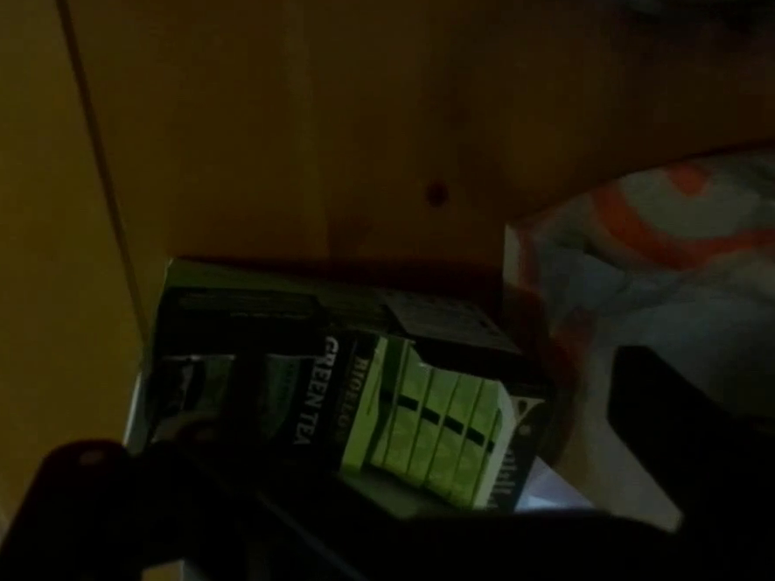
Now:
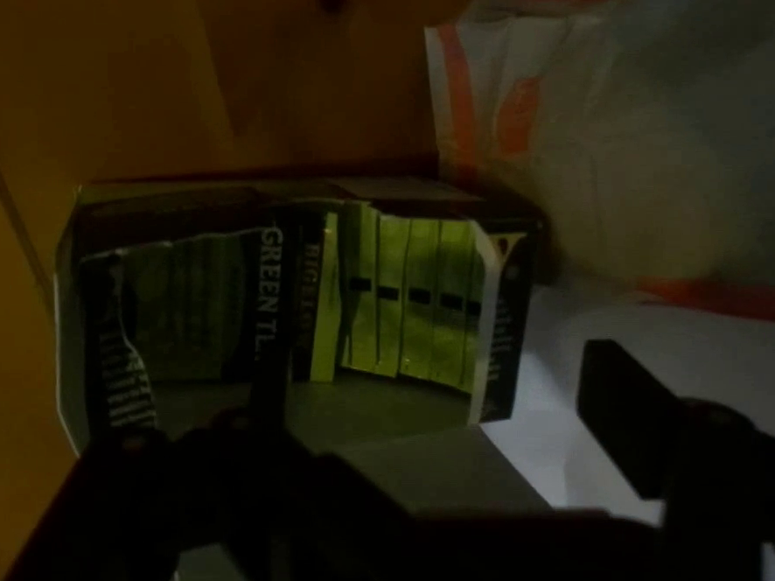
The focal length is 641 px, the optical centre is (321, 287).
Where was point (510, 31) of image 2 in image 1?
[579, 258]
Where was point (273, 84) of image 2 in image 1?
[367, 256]
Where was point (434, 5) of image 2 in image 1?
[518, 205]
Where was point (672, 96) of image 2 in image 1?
hidden
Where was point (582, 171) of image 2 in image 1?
hidden
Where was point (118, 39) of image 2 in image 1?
[246, 215]
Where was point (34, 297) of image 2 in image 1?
hidden
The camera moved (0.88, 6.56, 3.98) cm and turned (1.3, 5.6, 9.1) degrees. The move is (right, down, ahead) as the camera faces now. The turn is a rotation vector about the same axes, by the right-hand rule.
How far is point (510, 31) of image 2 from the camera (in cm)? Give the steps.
Match in image 1: (579, 258)
Lens distortion: small
Without the rotation = (579, 258) rotated by (-1.3, -5.6, -9.1) degrees = (502, 239)
Shift in y = 239 - 31 = 208 px
Pixels from centre = 239 - 287 = -48 px
Depth = (focal length * move down - pixels from centre * move ahead) / shift = (641 * 6.56 - (-48) * 3.98) / 208 = (4204.96 - (-191.04)) / 208 = 4396 / 208 = 21.1 cm
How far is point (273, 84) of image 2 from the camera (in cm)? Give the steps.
Match in image 1: (367, 256)
Lens distortion: small
Without the rotation = (367, 256) rotated by (-1.3, -5.6, -9.1) degrees = (300, 269)
Shift in y = 269 - 84 = 185 px
Pixels from centre = 269 - 287 = -18 px
Depth = (focal length * move down - pixels from centre * move ahead) / shift = (641 * 6.56 - (-18) * 3.98) / 185 = (4204.96 - (-71.64)) / 185 = 4276.6 / 185 = 23.1 cm
